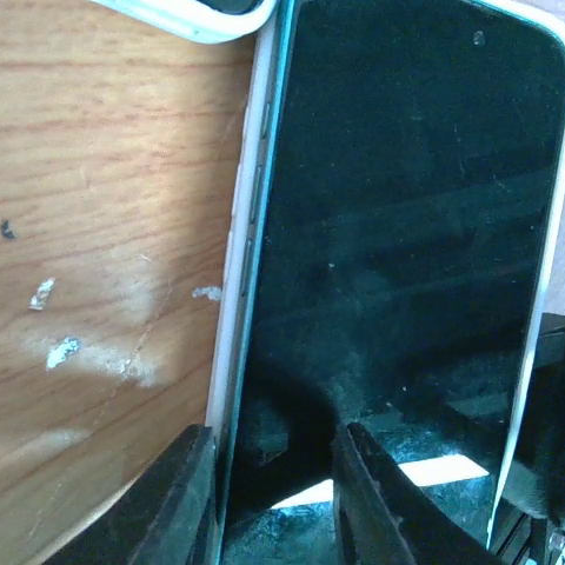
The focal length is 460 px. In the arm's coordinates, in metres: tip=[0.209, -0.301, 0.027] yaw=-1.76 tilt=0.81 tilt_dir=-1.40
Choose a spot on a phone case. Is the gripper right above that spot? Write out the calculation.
Phone case: pixel (199, 22)
Where the gripper would land: (267, 448)
Gap right in the image ≈ -0.011 m
Gap up in the image ≈ 0.081 m
Image right, in the arm's axes = (cos(yaw), sin(yaw)) = (cos(-1.76), sin(-1.76)) = (-0.188, -0.982)
Image up, in the arm's axes = (-sin(yaw), cos(yaw)) = (0.982, -0.188)
Move = gap right · image right + gap up · image up = -0.011 · (-0.188, -0.982) + 0.081 · (0.982, -0.188) = (0.082, -0.004) m
New position = tip + move = (0.209, -0.301) + (0.082, -0.004) = (0.291, -0.305) m
Distance to move = √(0.082² + (-0.004)²) = 0.082 m
Lined up (within 0.02 m)? 0.082 ≥ 0.02, so no
